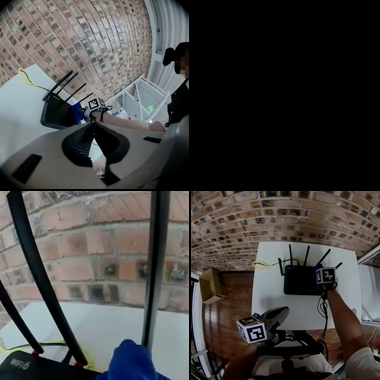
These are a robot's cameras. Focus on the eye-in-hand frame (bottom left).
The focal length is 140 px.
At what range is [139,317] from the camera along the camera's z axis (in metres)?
0.291

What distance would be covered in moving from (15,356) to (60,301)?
0.828 feet

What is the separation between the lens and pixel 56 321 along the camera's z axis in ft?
0.473

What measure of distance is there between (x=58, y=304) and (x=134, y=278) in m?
0.208

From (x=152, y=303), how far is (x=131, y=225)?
0.224 m

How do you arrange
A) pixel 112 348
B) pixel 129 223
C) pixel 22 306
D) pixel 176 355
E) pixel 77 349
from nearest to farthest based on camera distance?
pixel 77 349 → pixel 176 355 → pixel 112 348 → pixel 129 223 → pixel 22 306

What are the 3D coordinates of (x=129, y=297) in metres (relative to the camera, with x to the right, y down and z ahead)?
(0.084, 0.026, 0.329)

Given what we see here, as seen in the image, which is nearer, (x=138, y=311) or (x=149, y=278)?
(x=149, y=278)

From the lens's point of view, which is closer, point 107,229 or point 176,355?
point 176,355

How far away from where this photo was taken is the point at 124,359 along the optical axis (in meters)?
0.087

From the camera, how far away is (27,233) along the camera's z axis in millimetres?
119

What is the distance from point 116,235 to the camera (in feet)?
0.952

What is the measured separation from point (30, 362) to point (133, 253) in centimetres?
26.7

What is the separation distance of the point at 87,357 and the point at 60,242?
0.274m

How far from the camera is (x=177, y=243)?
23.8 centimetres

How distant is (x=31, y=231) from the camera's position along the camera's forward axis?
0.399ft

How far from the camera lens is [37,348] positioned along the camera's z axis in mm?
203

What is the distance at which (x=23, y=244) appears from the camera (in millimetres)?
120

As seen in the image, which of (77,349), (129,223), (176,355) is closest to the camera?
(77,349)

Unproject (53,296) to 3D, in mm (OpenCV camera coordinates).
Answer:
(-39, 9, 138)

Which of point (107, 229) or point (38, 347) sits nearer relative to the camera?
point (38, 347)

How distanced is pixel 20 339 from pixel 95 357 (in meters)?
0.206

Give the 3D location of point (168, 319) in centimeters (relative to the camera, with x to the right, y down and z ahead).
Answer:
(16.0, 6.5, 26.4)
